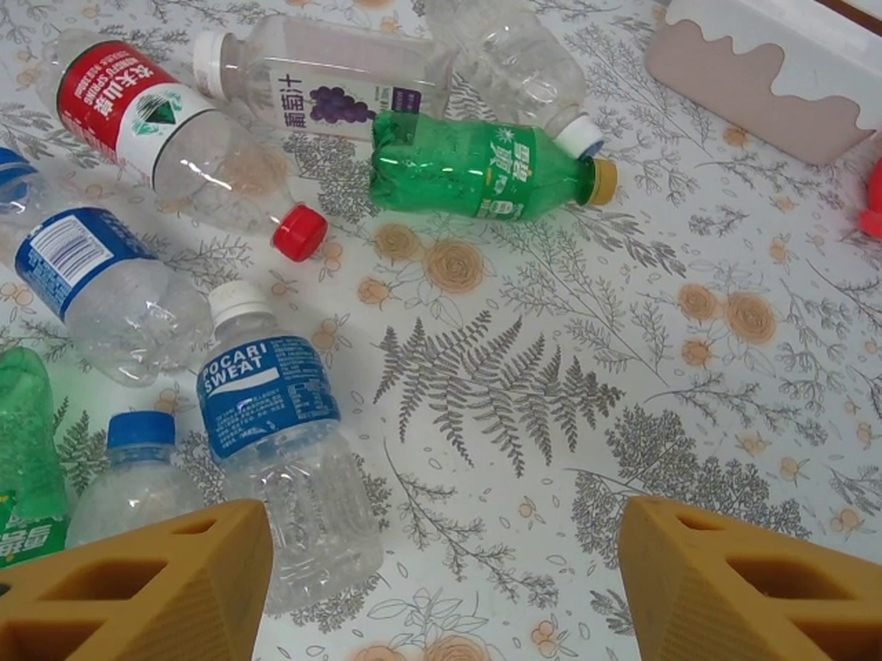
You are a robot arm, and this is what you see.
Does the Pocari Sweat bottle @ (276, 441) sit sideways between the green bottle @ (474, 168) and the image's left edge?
yes
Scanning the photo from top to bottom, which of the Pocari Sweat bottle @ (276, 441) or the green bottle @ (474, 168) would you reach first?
the green bottle
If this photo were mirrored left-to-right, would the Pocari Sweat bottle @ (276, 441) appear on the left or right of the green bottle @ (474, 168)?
right
